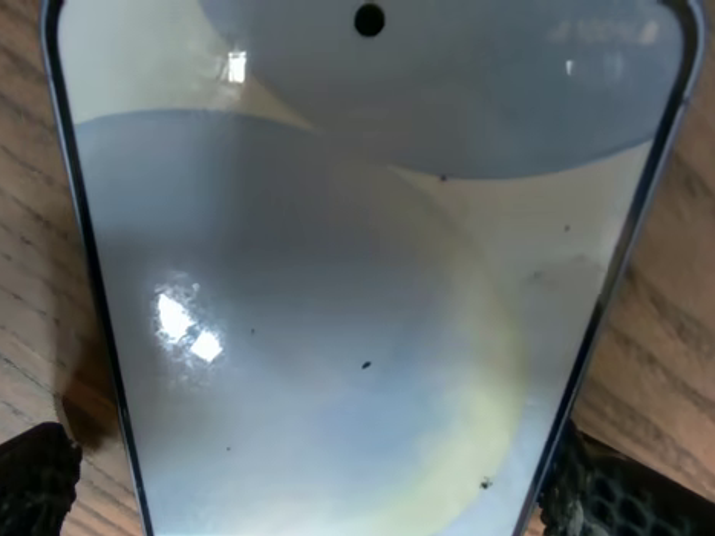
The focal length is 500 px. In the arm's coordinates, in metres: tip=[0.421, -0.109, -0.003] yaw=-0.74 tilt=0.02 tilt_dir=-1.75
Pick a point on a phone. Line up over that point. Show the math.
Phone: at (366, 167)
Where the gripper would land: (310, 452)
Error right in the picture ≈ 0.007 m
Error up in the picture ≈ 0.056 m
Picture right, in the arm's axes = (cos(yaw), sin(yaw)) = (cos(-0.74), sin(-0.74)) = (0.738, -0.674)
Picture up, in the arm's axes = (-sin(yaw), cos(yaw)) = (0.674, 0.738)
Move = error right * picture right + error up * picture up = 0.007 * (0.738, -0.674) + 0.056 * (0.674, 0.738) = (0.043, 0.037) m
Target = tip + move = (0.421, -0.109) + (0.043, 0.037) = (0.464, -0.072) m
Distance to move = sqrt(0.043^2 + 0.037^2) = 0.057 m
Lined up before moving (within 0.02 m)? 0.057 >= 0.02, so no
